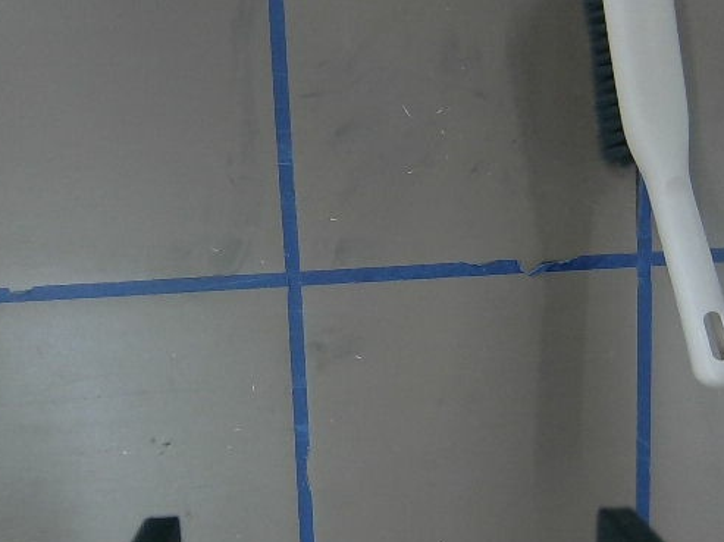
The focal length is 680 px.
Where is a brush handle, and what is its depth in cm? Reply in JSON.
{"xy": [714, 357], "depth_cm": 38.1}
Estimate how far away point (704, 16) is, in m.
0.44
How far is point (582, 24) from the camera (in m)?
0.44
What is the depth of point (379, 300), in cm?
46.0
